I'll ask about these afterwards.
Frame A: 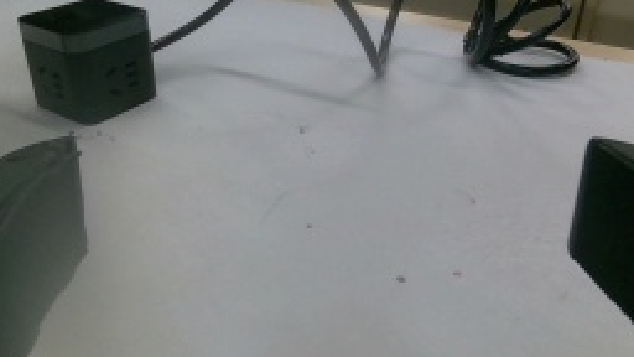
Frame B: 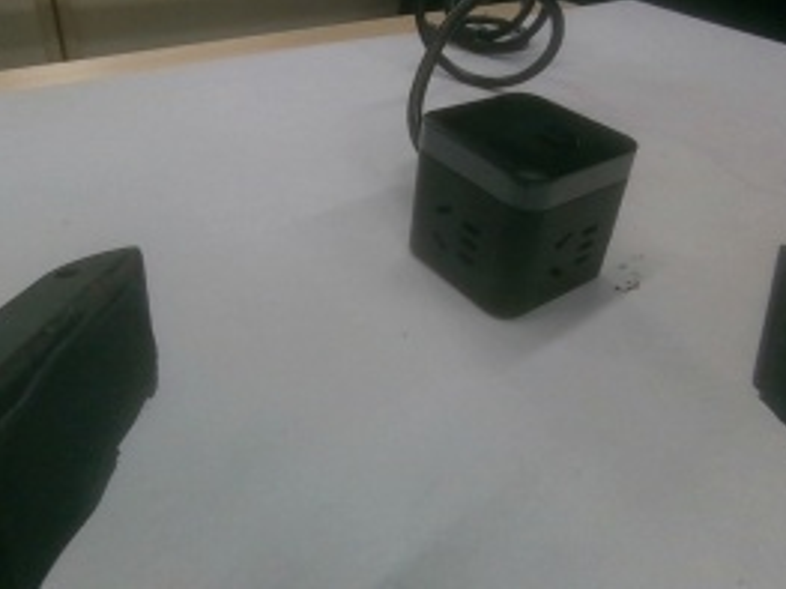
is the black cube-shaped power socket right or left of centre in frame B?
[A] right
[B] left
A
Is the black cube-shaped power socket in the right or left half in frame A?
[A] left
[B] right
A
